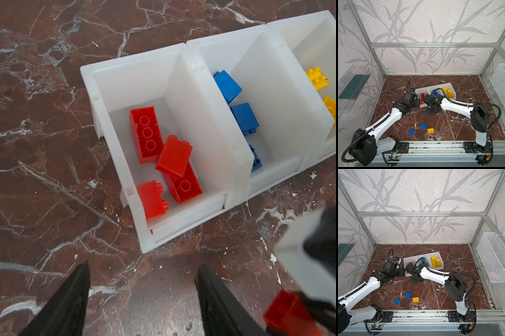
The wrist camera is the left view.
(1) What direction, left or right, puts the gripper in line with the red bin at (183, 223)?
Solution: Right, judging by the image.
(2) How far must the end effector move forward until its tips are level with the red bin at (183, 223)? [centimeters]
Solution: About 9.4 centimeters along the axis.
